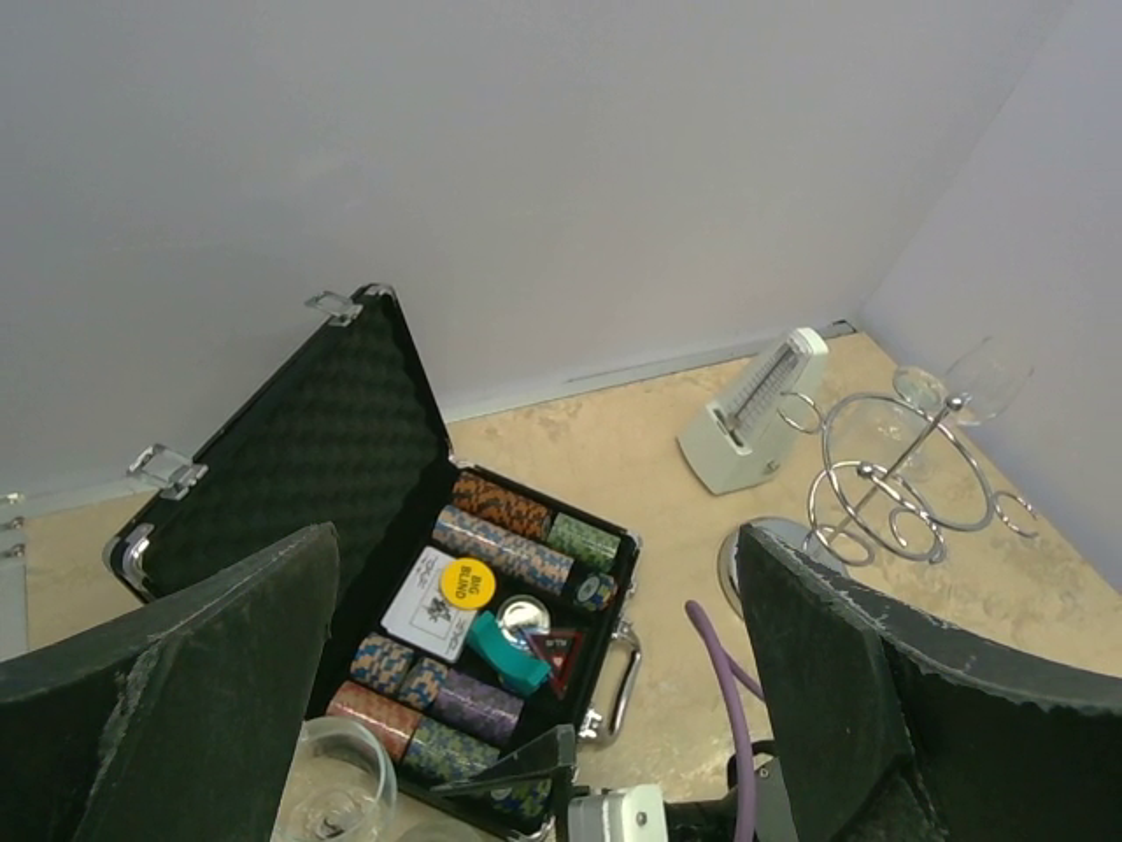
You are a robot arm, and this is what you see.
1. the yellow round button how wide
It's about 5 centimeters across.
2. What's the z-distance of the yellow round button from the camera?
Roughly 62 centimeters.
